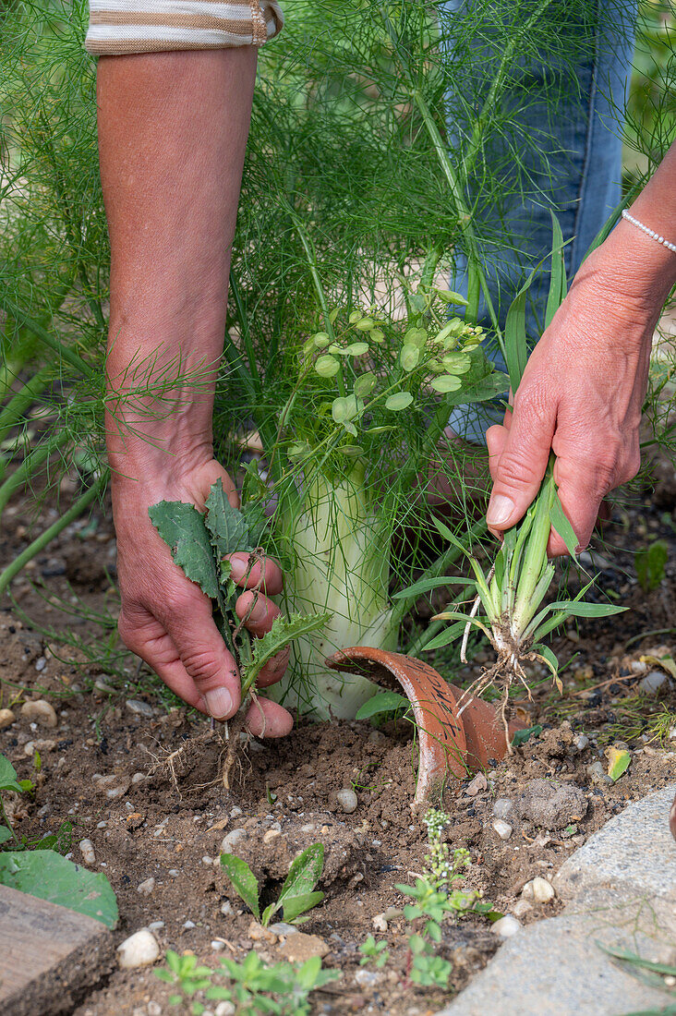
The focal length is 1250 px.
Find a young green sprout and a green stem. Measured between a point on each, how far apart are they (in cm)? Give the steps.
Young green sprout: at (524, 550), depth ≈ 65.8 cm
Green stem: at (460, 209), depth ≈ 71.1 cm
Difference across the image ≈ 19.5 cm
Depth difference = 71.1 − 65.8 = 5.3 cm
Total distance = √(difference across the image² + depth difference²) = √(19.5² + 5.3²) = 20.2 cm
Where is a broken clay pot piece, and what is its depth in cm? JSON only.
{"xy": [434, 714], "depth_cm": 63.5}
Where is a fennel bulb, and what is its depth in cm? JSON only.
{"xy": [335, 587], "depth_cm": 73.8}
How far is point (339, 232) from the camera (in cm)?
78.8
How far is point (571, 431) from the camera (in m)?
0.63
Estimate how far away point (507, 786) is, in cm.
62.7
